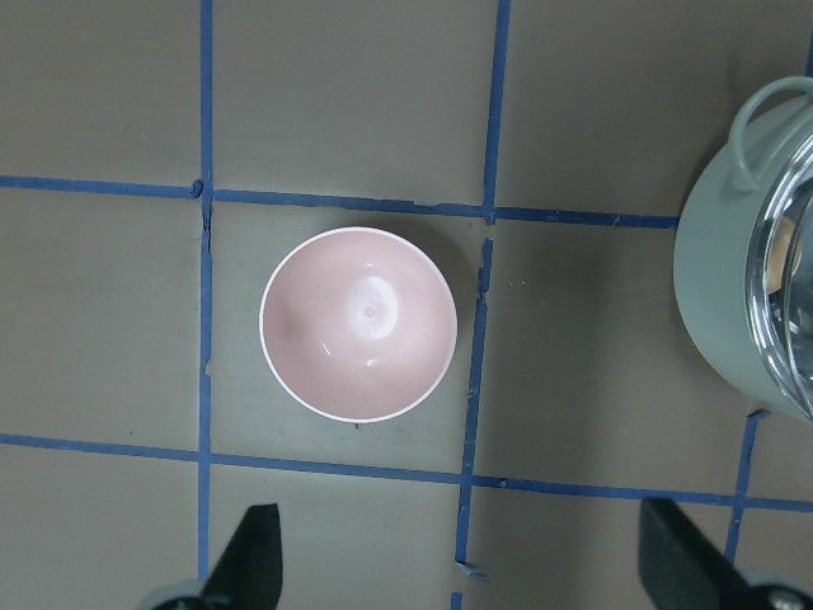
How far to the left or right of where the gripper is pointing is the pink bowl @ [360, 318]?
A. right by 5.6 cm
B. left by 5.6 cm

B.

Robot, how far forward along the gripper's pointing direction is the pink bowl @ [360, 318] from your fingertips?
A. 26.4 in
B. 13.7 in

B.

